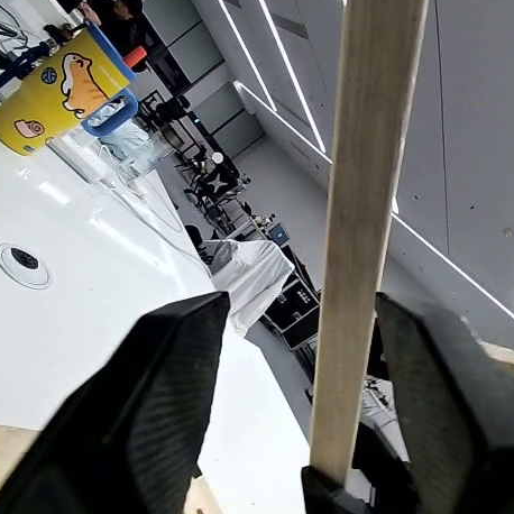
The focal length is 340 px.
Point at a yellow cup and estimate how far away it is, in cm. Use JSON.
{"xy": [86, 74], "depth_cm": 47.8}
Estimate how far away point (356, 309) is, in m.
0.107
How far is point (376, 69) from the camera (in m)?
0.087
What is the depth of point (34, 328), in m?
0.314
